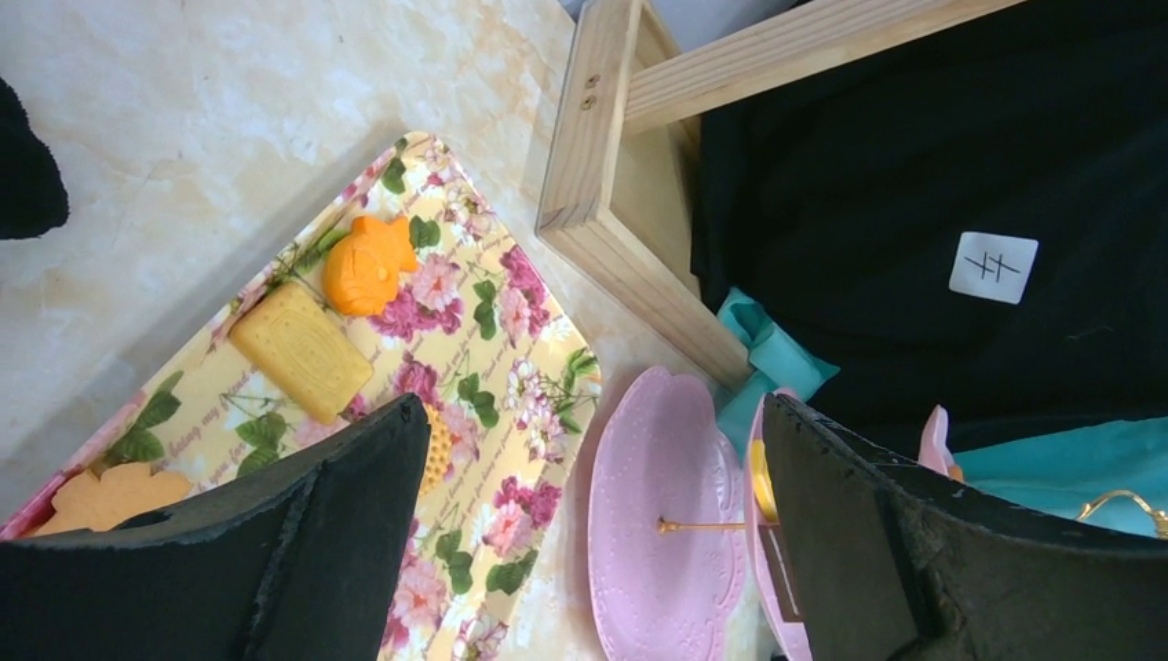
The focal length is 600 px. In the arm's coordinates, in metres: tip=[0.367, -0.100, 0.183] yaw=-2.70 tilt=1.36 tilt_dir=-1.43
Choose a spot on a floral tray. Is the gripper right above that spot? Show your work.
Floral tray: pixel (475, 344)
Where the gripper would land: (265, 456)
Gap right in the picture ≈ 0.105 m
Gap up in the picture ≈ 0.074 m
Picture right, in the arm's axes = (cos(yaw), sin(yaw)) = (cos(-2.70), sin(-2.70)) = (-0.904, -0.427)
Picture up, in the arm's axes = (-sin(yaw), cos(yaw)) = (0.427, -0.904)
Move = gap right · picture right + gap up · picture up = 0.105 · (-0.904, -0.427) + 0.074 · (0.427, -0.904) = (-0.063, -0.112) m
Target = tip + move = (0.367, -0.100) + (-0.063, -0.112) = (0.304, -0.212) m
Distance to move = √((-0.063)² + (-0.112)²) = 0.129 m
Lined up (within 0.02 m)? 0.129 ≥ 0.02, so no
